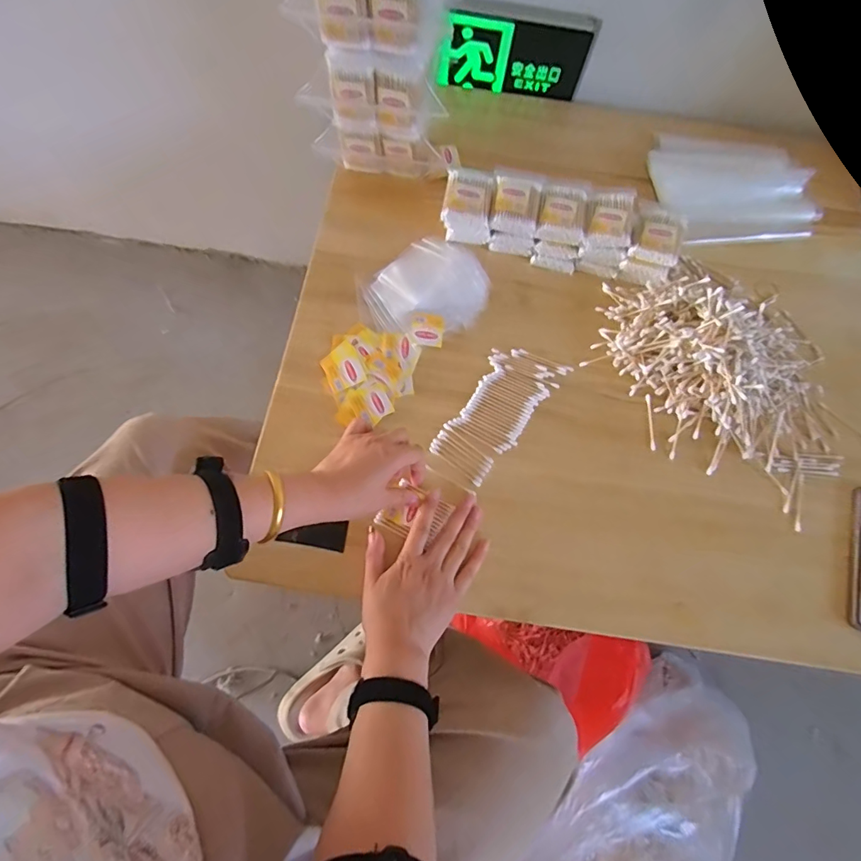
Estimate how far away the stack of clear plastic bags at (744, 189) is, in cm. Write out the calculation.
Endpoints: (652, 188), (820, 208)
Physical size: about 24.2 cm
Apparent size = sqrt((820 - 652)^2 + (208 - 188)^2) = 169 px
Focal length: about 480 px
Depth = focal length * physical size / apparent size = 480 * 24.2 / 169 = 68.7 cm
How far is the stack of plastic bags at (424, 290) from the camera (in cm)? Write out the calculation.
Endpoints: (361, 289), (490, 289)
Physical size: about 16.8 cm
Apparent size = 490 - 361 = 129 px
Depth = focal length * physical size / apparent size = 480 * 16.8 / 129 = 62.5 cm
